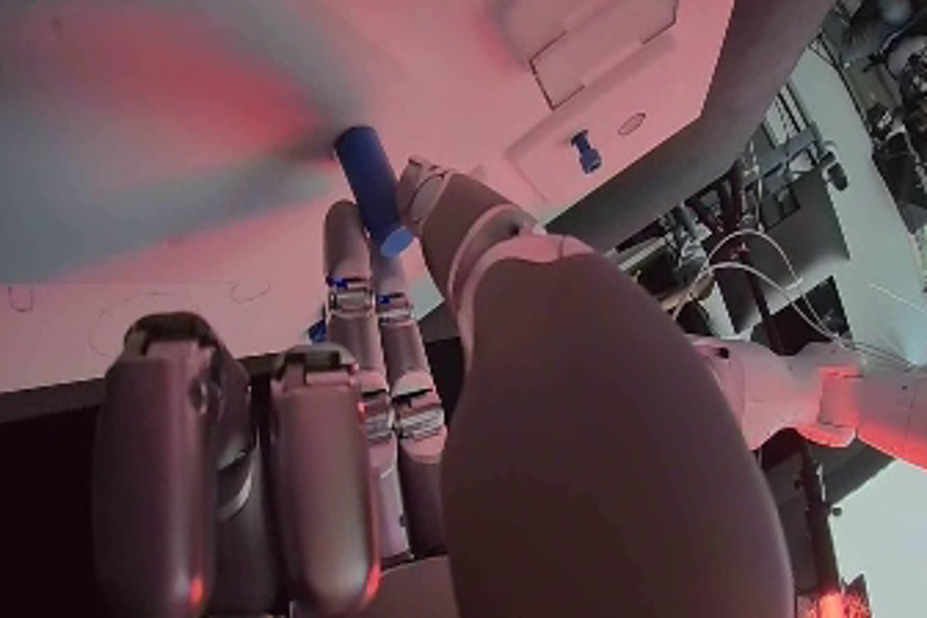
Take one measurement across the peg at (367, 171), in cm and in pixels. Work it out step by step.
True span ≈ 4.7 cm
Edge pixels: (351, 127), (399, 253)
Apparent span = √((399 - 351)² + (253 - 127)²) = 135 px
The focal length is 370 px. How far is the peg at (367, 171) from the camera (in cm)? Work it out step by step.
Depth = focal length · true span / apparent span = 370 · 4.7 / 135 = 12.9 cm
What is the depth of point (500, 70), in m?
0.147
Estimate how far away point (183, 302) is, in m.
0.161
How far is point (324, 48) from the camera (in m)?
0.099
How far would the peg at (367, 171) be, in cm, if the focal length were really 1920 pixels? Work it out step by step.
Depth = focal length · true span / apparent span = 1920 · 4.7 / 135 = 66.8 cm
